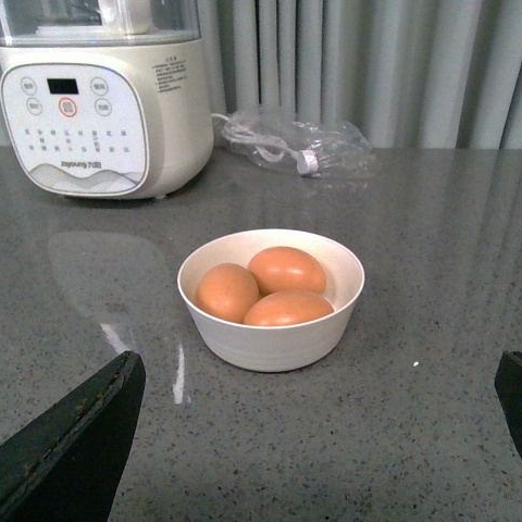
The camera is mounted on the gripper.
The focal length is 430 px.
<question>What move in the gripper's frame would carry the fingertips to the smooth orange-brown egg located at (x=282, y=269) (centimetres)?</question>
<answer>left: 0.5 / down: 8.2 / forward: 18.2</answer>
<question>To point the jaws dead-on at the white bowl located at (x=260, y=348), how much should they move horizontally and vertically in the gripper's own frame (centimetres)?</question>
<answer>left: 1.8 / down: 9.2</answer>
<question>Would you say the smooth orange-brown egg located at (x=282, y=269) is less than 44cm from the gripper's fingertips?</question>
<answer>Yes</answer>
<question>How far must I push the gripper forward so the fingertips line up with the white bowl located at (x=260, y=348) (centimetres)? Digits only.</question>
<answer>11.2</answer>
